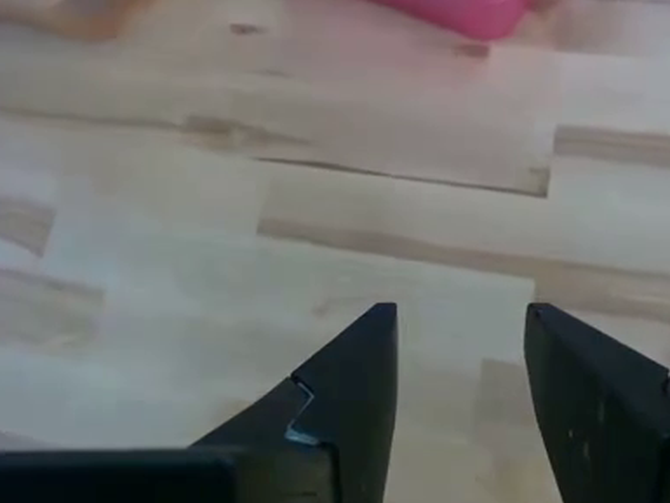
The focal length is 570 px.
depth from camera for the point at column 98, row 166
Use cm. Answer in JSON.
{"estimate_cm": 37.0}
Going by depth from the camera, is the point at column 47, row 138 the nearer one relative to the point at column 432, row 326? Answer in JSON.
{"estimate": false}
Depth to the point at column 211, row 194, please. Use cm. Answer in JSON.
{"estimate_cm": 34.4}
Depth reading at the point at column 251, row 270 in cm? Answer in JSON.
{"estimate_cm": 32.5}
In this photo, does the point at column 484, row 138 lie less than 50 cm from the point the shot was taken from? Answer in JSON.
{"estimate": true}
